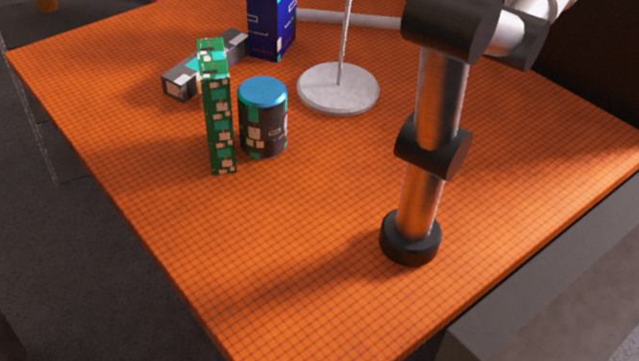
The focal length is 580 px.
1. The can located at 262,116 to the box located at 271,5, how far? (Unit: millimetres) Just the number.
267
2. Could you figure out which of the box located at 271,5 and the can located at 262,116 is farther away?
box
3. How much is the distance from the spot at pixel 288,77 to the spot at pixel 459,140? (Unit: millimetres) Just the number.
490
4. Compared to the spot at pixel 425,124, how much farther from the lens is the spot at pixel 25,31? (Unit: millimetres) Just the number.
1070
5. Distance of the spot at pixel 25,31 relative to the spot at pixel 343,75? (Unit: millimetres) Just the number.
1150
